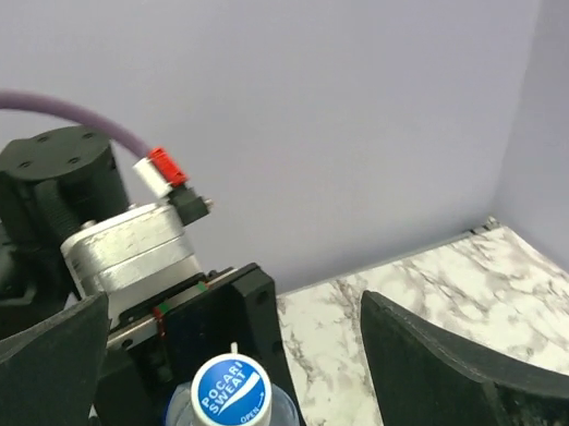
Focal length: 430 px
- How far are the tips of the gripper jaws from the blue-labelled bottle? A rough figure will do.
- 4cm
- Please tell me the depth of the white bottle cap as seen from the camera. A rough figure will do.
- 15cm
